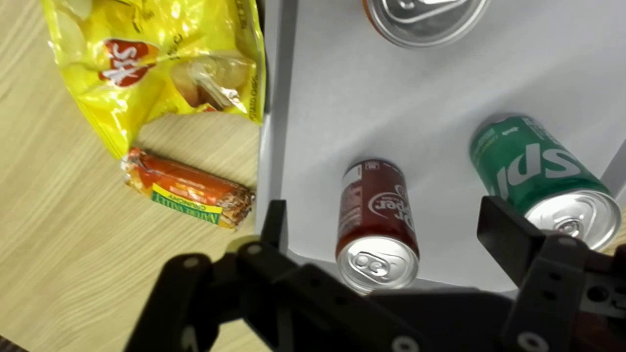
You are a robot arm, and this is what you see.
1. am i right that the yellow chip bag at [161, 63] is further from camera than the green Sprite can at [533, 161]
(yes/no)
yes
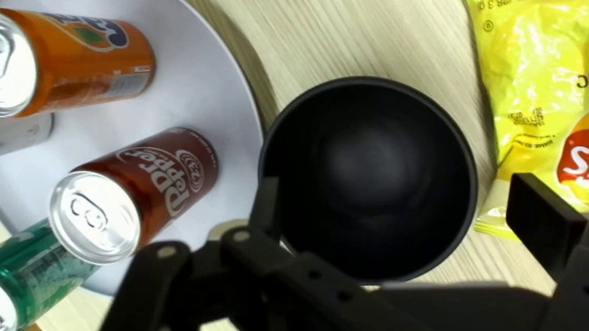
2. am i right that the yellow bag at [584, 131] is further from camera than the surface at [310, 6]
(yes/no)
no
